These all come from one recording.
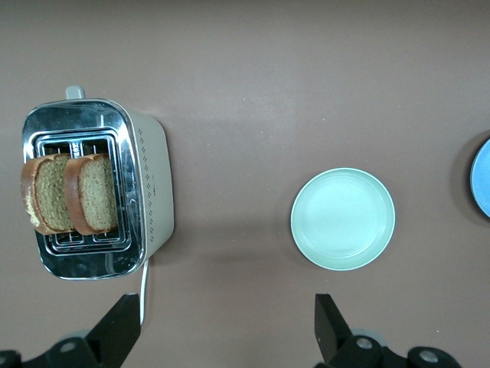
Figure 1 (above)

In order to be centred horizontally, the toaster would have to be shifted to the right.
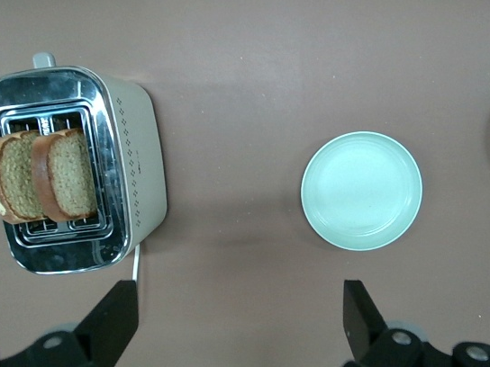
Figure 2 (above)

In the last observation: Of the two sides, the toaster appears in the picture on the left.
